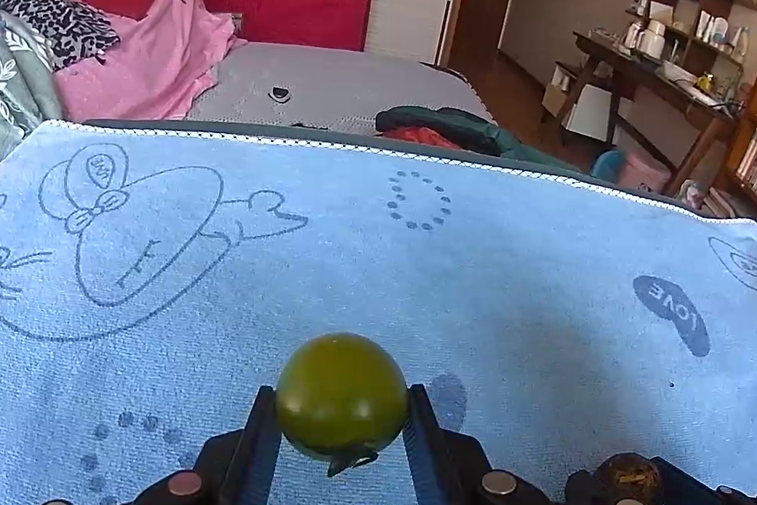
1. quick depth q: does the green tomato at (339, 389) need to go farther from the cam or closer to the cam to get to the blue towel at (101, 313)?
farther
2. Given a maximum jaw aperture of 2 cm, is the green tomato at (339, 389) too wide to be grasped between the jaws? True or false?
true
3. Centring the blue towel at (101, 313) horizontally in the frame: does it need to travel right or left?
right
4. which direction does the green tomato at (339, 389) need to be dragged to reach the blue towel at (101, 313), right or left?
left
